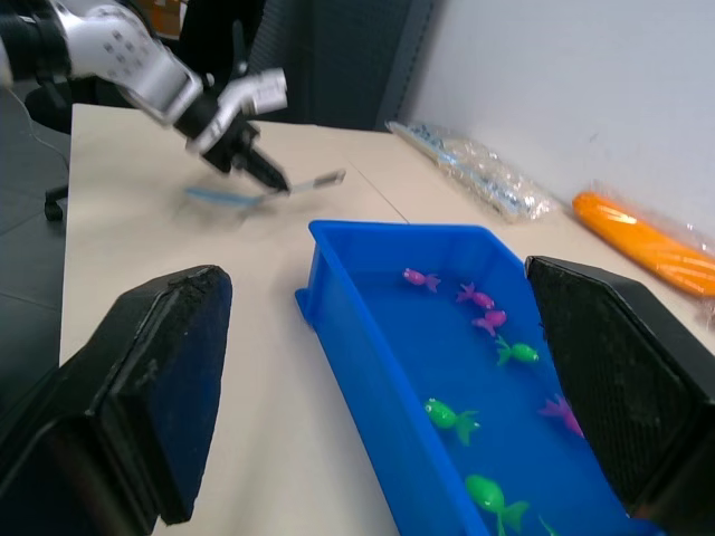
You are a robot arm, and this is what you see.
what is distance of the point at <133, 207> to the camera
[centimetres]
Depth: 41.7 cm.
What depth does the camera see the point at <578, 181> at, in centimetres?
Roughly 76.7 cm.
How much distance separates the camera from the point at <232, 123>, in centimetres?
I'd estimate 41.1 cm.
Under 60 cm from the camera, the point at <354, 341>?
yes
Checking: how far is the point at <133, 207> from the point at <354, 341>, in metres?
approx 0.277 m
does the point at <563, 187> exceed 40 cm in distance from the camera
yes
